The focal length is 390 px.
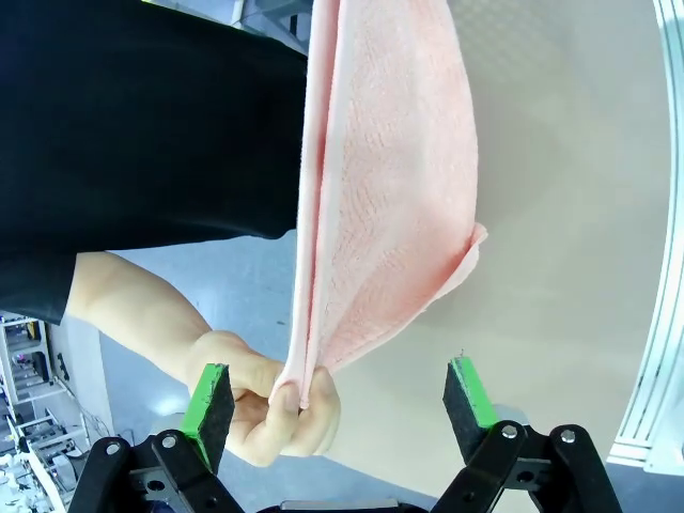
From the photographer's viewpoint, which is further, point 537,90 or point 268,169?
point 268,169

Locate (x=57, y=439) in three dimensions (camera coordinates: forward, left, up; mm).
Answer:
(3322, 3330, -2075)

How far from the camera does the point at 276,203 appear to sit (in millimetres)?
674

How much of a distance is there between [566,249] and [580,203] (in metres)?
0.067

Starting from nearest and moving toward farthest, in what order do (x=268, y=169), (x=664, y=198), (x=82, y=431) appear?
(x=664, y=198)
(x=268, y=169)
(x=82, y=431)

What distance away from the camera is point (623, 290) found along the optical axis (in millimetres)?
433

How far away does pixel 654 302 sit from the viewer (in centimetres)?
40.9

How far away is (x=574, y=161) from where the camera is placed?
454 millimetres

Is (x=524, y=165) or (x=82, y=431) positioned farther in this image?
(x=82, y=431)

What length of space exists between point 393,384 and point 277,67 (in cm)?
57.3

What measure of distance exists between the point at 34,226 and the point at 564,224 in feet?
2.259

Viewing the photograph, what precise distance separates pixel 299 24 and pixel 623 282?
1.602 m

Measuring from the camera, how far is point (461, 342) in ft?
1.830

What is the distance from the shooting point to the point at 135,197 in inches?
18.02

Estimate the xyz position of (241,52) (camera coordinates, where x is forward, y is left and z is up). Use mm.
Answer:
(535, 158, 330)

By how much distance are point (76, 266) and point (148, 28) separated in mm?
326

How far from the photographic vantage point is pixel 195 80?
46.9cm

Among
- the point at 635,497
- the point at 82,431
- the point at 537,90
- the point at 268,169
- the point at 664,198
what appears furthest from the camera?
the point at 82,431

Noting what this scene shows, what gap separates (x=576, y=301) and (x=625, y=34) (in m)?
0.407

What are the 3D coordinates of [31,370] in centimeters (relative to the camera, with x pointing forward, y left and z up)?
(379.0, 407.4, -141.5)

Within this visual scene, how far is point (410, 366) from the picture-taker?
0.602 metres

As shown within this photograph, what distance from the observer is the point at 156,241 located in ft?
1.769
